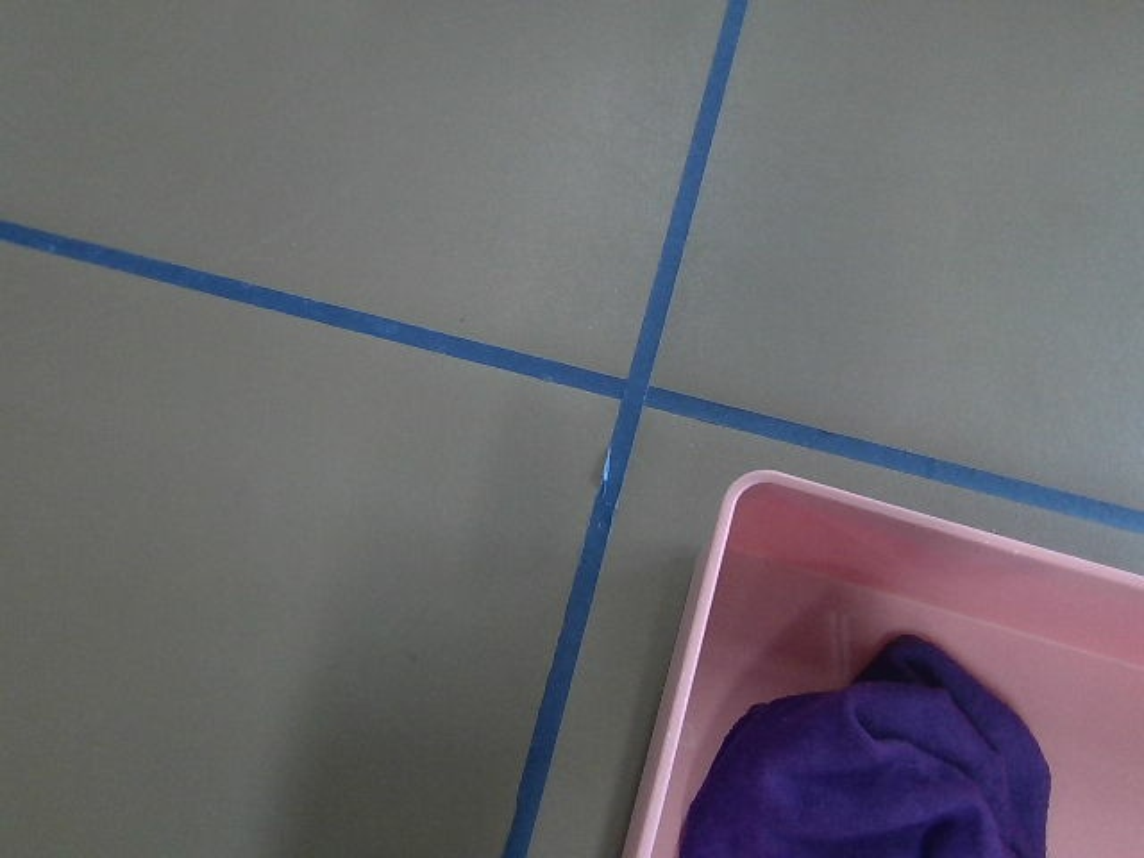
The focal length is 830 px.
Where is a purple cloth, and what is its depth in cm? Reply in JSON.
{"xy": [907, 764], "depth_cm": 30.8}
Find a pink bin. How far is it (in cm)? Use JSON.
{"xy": [815, 572], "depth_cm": 35.9}
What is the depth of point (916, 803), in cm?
30.1
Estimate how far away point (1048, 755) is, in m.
0.343
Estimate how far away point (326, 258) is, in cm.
40.0
